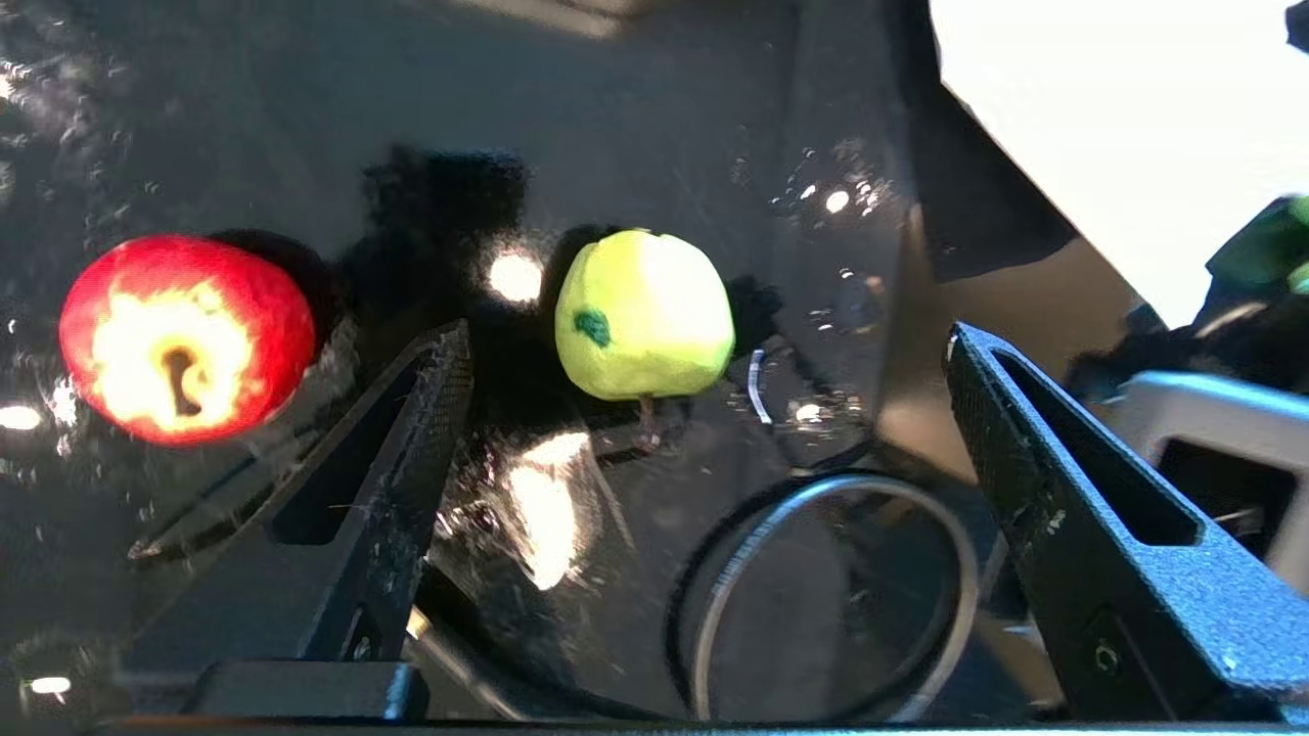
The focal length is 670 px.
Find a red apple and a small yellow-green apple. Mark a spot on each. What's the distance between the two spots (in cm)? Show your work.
Red apple: pixel (186, 336), depth ~ 10.1 cm
Small yellow-green apple: pixel (644, 314), depth ~ 11.8 cm
Gap in the image plane ~ 7.0 cm
Depth gap = 11.8 - 10.1 = 1.7 cm
Total distance = sqrt(gap in the image plane**2 + depth gap**2) = sqrt(7.0**2 + 1.7**2) = 7.2 cm
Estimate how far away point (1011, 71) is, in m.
0.154
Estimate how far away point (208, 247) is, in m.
0.106
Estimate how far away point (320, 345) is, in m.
0.134
